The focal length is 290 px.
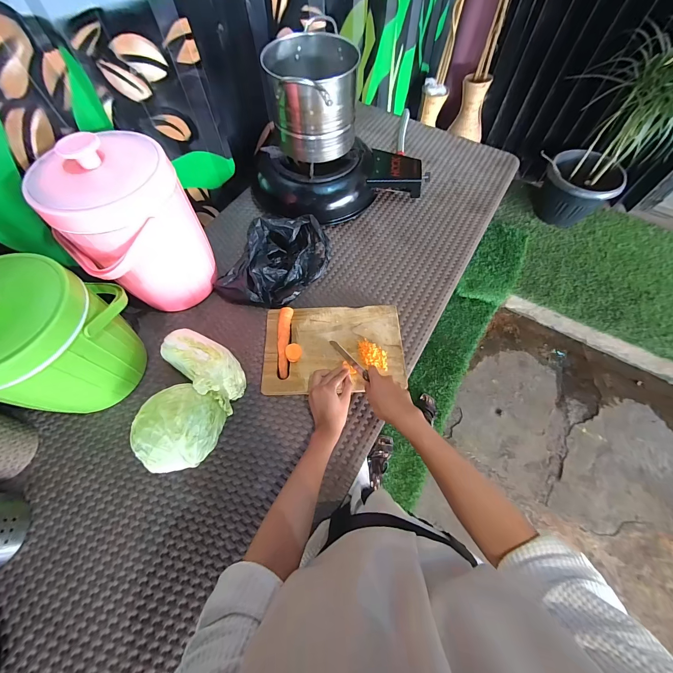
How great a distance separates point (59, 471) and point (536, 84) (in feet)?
8.686

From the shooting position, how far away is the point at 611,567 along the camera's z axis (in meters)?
1.178

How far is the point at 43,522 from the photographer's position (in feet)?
1.701

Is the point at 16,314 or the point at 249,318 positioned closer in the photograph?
the point at 16,314

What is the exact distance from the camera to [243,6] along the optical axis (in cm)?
69.1

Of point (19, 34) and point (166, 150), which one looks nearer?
point (19, 34)

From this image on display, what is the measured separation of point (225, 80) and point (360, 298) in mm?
642

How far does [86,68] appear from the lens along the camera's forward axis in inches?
20.24

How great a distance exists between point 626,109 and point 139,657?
2487 millimetres

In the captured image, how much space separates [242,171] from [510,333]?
157.4 cm

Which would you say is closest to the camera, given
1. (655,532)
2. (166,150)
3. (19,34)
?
(19,34)

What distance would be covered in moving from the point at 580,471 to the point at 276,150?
1.772m

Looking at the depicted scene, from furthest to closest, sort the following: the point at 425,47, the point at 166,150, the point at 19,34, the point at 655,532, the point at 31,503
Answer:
the point at 425,47, the point at 655,532, the point at 166,150, the point at 31,503, the point at 19,34

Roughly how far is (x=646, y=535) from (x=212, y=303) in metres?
1.902

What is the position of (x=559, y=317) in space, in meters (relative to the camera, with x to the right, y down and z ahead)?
(1.224, -0.102, 1.613)

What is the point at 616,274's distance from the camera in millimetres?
1669

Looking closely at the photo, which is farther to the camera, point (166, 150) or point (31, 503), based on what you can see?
point (166, 150)

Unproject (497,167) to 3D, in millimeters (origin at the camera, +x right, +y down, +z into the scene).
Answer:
(529, -555, 964)

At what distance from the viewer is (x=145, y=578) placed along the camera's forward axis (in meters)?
0.474

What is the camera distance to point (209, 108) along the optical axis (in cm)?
70.5

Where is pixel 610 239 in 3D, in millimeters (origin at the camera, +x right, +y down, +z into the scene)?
(1667, -592, 1788)

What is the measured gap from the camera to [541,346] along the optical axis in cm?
162.4

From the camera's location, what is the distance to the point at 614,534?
1.225m
